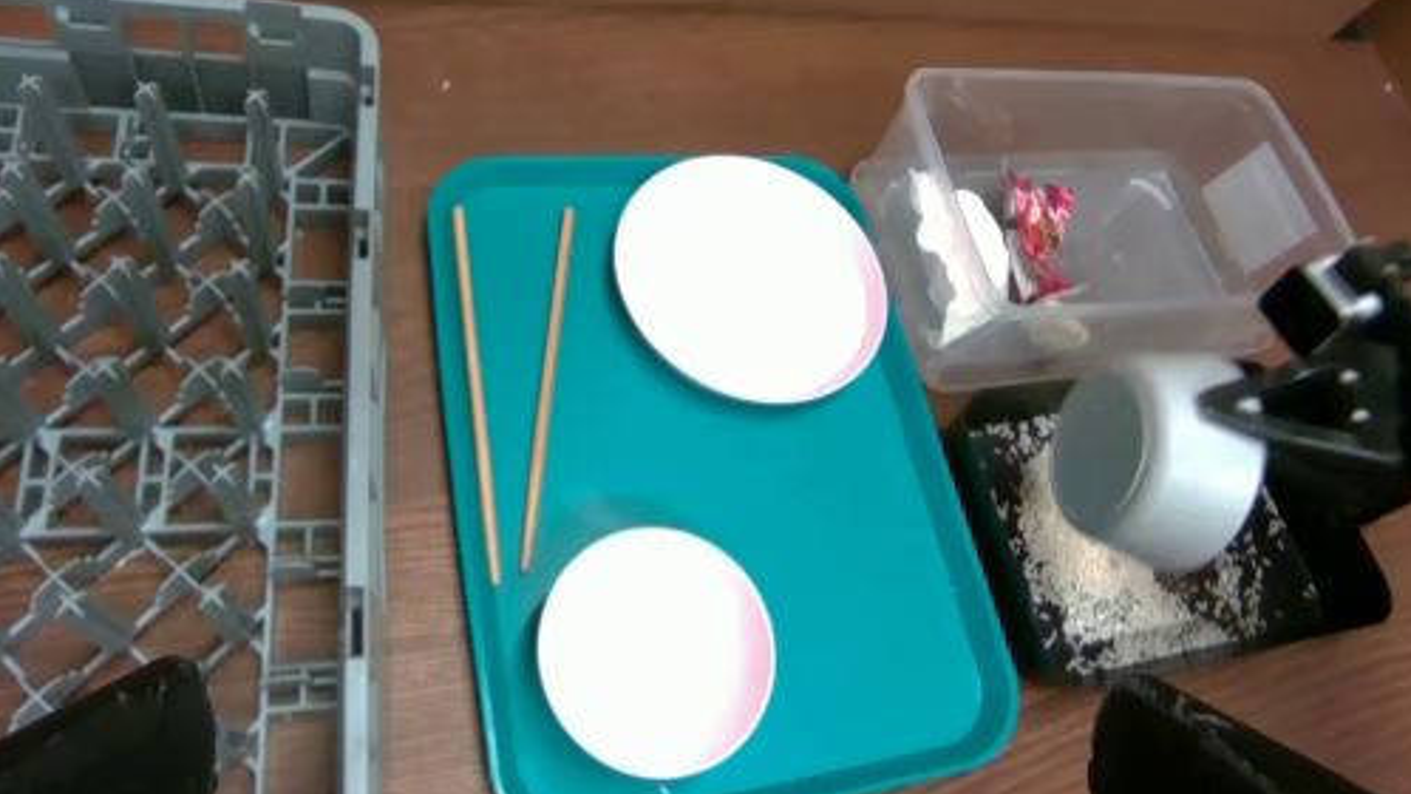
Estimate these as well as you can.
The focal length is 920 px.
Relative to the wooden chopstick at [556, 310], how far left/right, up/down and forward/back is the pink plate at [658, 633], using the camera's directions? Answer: right: 6.3 cm, then down: 17.4 cm, then back: 9.4 cm
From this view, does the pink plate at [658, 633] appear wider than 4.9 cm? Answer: yes
